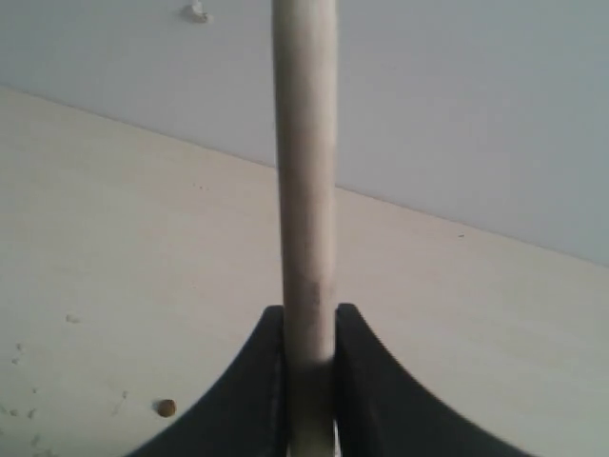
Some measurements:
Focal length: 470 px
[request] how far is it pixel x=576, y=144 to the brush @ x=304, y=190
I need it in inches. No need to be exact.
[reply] Around 15 in
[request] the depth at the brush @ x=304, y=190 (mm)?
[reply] Around 77 mm
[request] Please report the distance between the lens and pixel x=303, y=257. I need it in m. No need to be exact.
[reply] Around 0.08 m
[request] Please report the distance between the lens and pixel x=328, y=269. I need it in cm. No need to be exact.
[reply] Around 8 cm
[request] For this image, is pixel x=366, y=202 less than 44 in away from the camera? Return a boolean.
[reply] True
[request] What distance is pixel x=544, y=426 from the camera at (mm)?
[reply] Around 284 mm
